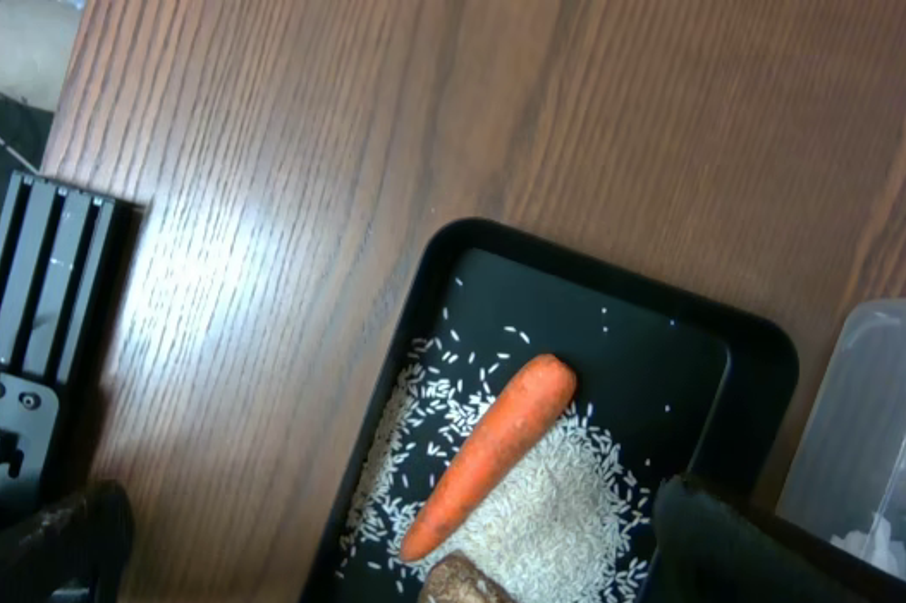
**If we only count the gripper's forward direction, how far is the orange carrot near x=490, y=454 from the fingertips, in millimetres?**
152 mm

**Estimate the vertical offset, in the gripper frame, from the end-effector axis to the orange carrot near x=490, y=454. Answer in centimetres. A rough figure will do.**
12 cm down

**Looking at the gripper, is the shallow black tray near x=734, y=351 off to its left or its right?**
Right

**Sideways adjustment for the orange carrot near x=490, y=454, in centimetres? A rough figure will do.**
5 cm right

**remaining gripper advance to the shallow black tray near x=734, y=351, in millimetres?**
185 mm

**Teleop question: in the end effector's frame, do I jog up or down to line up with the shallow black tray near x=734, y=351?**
Down

